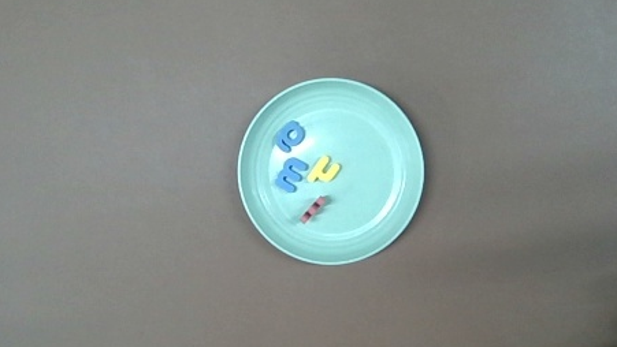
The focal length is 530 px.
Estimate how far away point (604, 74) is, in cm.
54.6
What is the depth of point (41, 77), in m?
0.609
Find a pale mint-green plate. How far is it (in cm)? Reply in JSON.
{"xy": [353, 126], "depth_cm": 57.7}
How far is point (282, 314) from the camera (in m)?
0.622
